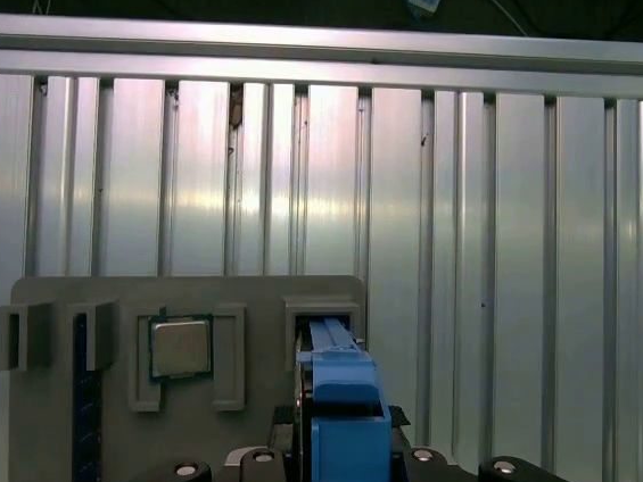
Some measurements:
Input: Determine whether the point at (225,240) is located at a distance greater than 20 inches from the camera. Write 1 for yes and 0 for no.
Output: 0
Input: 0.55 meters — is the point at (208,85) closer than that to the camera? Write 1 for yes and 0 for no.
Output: 1
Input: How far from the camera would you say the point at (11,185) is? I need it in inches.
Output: I'd say 10.5 inches.
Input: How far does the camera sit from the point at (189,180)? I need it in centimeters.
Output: The point at (189,180) sits about 27.4 centimeters away.
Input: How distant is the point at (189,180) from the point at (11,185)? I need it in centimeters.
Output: 10.8 centimeters
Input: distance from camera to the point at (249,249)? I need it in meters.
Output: It's about 0.275 meters away.
